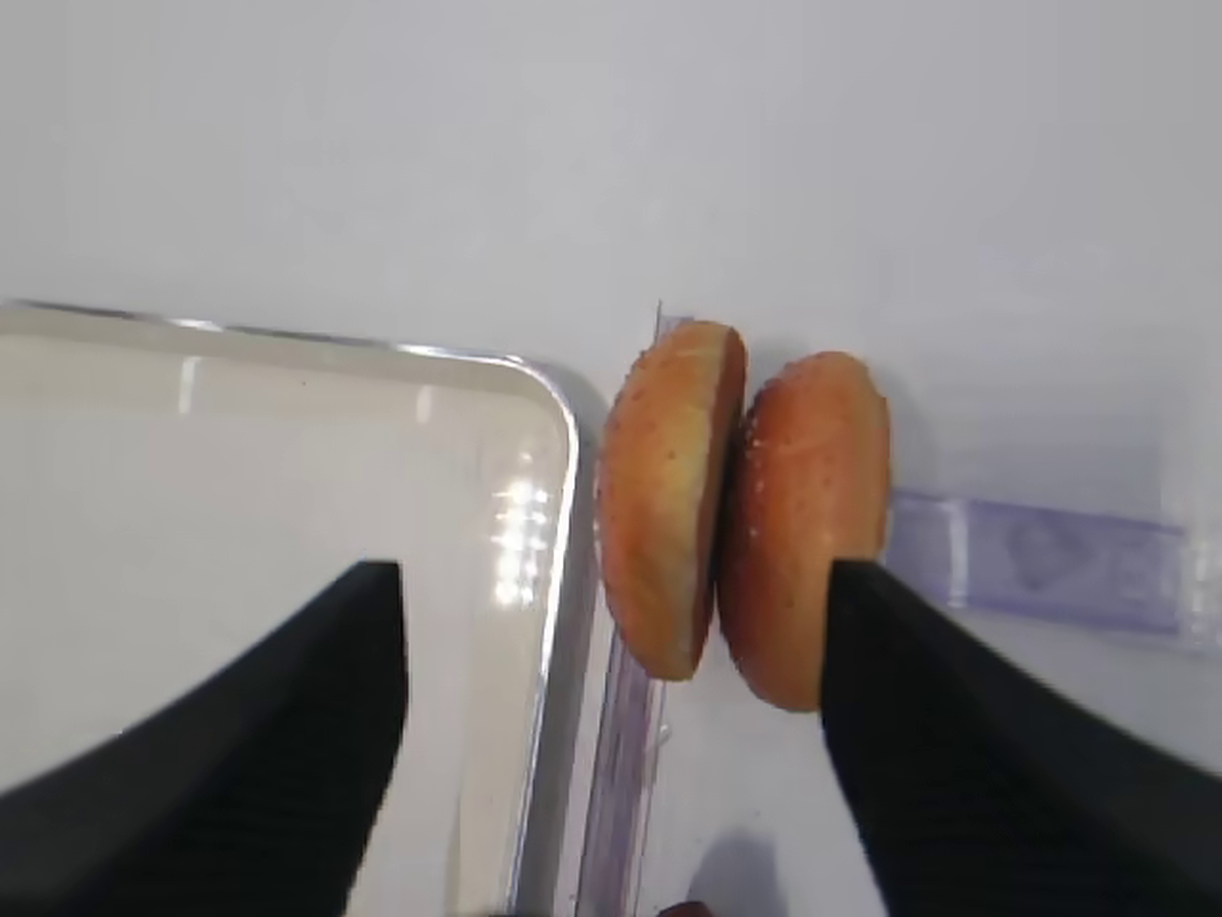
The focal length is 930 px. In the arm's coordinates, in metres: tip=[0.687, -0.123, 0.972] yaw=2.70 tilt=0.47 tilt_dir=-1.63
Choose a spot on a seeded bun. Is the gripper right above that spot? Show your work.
Seeded bun: pixel (806, 528)
Where the gripper would land: (678, 567)
Offset right in the picture ≈ 0.027 m
Offset up in the picture ≈ 0.007 m
Picture right, in the arm's axes = (cos(yaw), sin(yaw)) = (cos(2.70), sin(2.70)) = (-0.904, 0.427)
Picture up, in the arm's axes = (-sin(yaw), cos(yaw)) = (-0.427, -0.904)
Move = offset right * picture right + offset up * picture up = 0.027 * (-0.904, 0.427) + 0.007 * (-0.427, -0.904) = (-0.027, 0.005) m
Goal = tip + move = (0.687, -0.123) + (-0.027, 0.005) = (0.660, -0.118) m
Distance to move = sqrt((-0.027)^2 + 0.005^2) = 0.027 m
Lined up (within 0.02 m)? 0.027 >= 0.02, so no
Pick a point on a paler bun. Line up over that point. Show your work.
Paler bun: pixel (669, 497)
Where the gripper would land: (678, 567)
Offset right in the picture ≈ -0.001 m
Offset up in the picture ≈ 0.015 m
Picture right, in the arm's axes = (cos(yaw), sin(yaw)) = (cos(2.70), sin(2.70)) = (-0.904, 0.427)
Picture up, in the arm's axes = (-sin(yaw), cos(yaw)) = (-0.427, -0.904)
Move = offset right * picture right + offset up * picture up = -0.001 * (-0.904, 0.427) + 0.015 * (-0.427, -0.904) = (-0.006, -0.014) m
Goal = tip + move = (0.687, -0.123) + (-0.006, -0.014) = (0.681, -0.137) m
Distance to move = sqrt((-0.006)^2 + (-0.014)^2) = 0.015 m
Lined up before moving (within 0.02 m)? 0.015 < 0.02, so yes
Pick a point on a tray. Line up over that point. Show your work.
Tray: pixel (545, 574)
Where the gripper would land: (678, 567)
Offset right in the picture ≈ -0.057 m
Offset up in the picture ≈ -0.014 m
Picture right, in the arm's axes = (cos(yaw), sin(yaw)) = (cos(2.70), sin(2.70)) = (-0.904, 0.427)
Picture up, in the arm's axes = (-sin(yaw), cos(yaw)) = (-0.427, -0.904)
Move = offset right * picture right + offset up * picture up = -0.057 * (-0.904, 0.427) + (-0.014) * (-0.427, -0.904) = (0.058, -0.012) m
Goal = tip + move = (0.687, -0.123) + (0.058, -0.012) = (0.745, -0.135) m
Distance to move = sqrt(0.058^2 + (-0.012)^2) = 0.059 m
Lined up before moving (within 0.02 m)? 0.059 >= 0.02, so no
